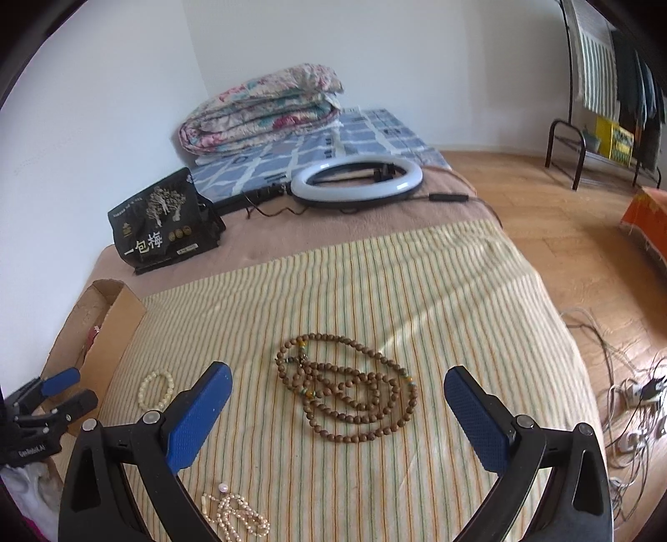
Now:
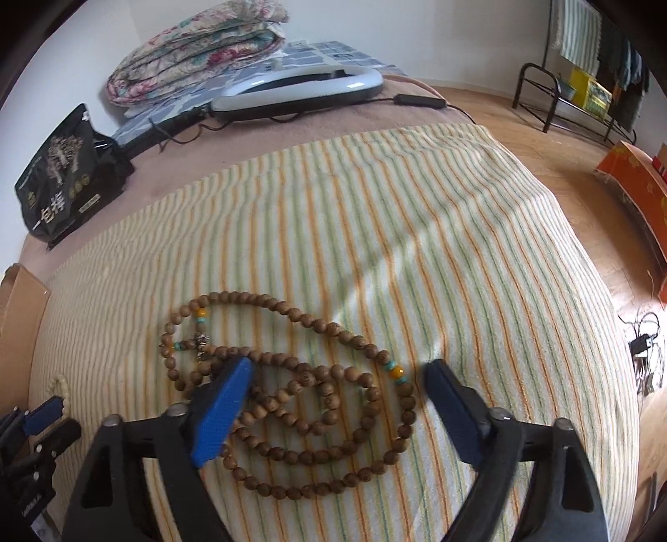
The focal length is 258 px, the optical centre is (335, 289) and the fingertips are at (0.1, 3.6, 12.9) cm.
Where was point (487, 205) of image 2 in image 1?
[477, 287]
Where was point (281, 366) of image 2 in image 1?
[348, 374]
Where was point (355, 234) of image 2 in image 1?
[394, 306]
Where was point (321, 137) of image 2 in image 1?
[376, 234]
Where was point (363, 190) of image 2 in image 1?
[400, 278]
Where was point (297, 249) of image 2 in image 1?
[361, 312]
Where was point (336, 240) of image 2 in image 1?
[383, 309]
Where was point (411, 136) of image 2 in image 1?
[437, 235]
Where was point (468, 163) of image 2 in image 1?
[472, 256]
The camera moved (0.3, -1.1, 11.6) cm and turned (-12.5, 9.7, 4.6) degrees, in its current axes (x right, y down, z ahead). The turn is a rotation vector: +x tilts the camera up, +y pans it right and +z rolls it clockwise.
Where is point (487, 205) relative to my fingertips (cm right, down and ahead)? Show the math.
Same point in image 1: (477, 287)
Lens distortion: noticeable, but triangulation still works here
Without the rotation = (477, 287) rotated by (12.5, -9.7, -4.6) degrees = (425, 223)
Shift in x = 425 - 487 = -62 px
Pixels from centre = 425 - 335 = 90 px
Depth = (focal length * move right - pixels from centre * move ahead) / shift = (258 * 0.3 - 90 * 11.6) / (-62) = (77.4 - 1044) / (-62) = -966.6 / (-62) = 15.6 cm
Right of the camera ≈ 11.1 cm
Down from the camera ≈ -6.1 cm
From the fingertips = (right, down, depth) - fingertips = (11.1, -6.1, 15.6) - (0.1, 3.6, 12.9) = (11.0, -9.7, 2.7) cm
Would closing now pinch that exact spot? no
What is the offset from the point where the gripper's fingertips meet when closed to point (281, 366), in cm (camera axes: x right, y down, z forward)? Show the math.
Same point in image 1: (348, 374)
Lens distortion: small
Without the rotation = (348, 374) rotated by (12.5, -9.7, -4.6) degrees = (309, 316)
Shift in y = 316 - 366 = -50 px
Pixels from centre = 316 - 289 = 27 px
Depth = (focal length * move down - pixels from centre * move ahead) / shift = (258 * (-1.1) - 27 * 11.6) / (-50) = (-283.8 - 313.2) / (-50) = -597 / (-50) = 11.9 cm
Right of the camera ≈ -2.6 cm
Down from the camera ≈ 3.7 cm
From the fingertips = (right, down, depth) - fingertips = (-2.6, 3.7, 11.9) - (0.1, 3.6, 12.9) = (-2.7, 0.1, -1.0) cm
Would closing now pinch that exact spot? maybe
